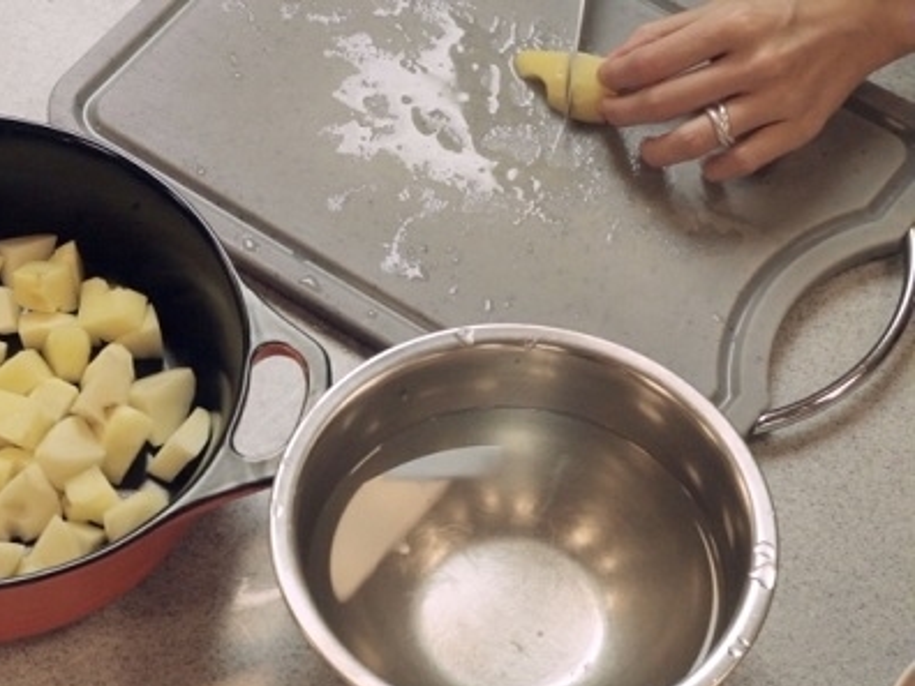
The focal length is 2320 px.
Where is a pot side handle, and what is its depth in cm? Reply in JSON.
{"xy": [264, 347], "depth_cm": 89.7}
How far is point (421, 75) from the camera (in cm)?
109.2
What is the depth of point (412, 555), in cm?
91.5
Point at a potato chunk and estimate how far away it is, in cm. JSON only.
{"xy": [558, 81], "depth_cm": 107.8}
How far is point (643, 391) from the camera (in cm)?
90.1
